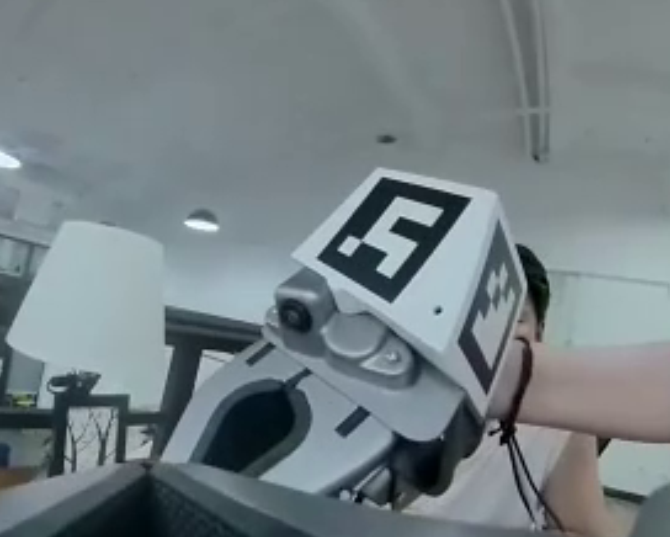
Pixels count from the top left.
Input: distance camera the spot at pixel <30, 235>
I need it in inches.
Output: The camera is 195 in from the spot at pixel <30, 235>.
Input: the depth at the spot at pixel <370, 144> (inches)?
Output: Close to 175 in.
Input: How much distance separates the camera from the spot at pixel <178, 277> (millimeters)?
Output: Around 5940 mm.
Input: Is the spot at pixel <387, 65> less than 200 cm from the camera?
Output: no
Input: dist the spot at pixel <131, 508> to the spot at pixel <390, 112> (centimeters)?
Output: Just about 426 cm.
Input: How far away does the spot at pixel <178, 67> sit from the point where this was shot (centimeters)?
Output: It's about 307 cm away.
